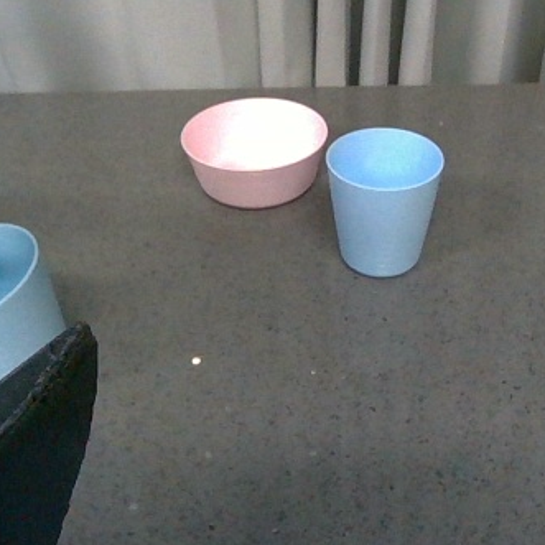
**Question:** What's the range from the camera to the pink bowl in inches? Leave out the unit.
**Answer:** 23.4

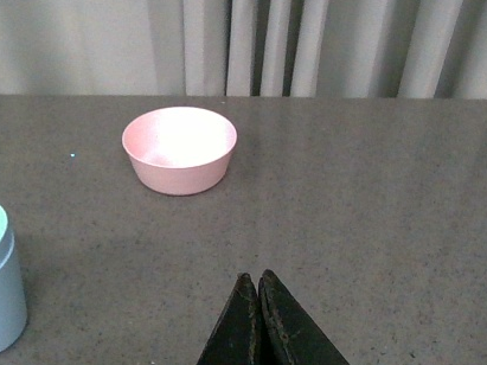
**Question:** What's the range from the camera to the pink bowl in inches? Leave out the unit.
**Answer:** 21.6

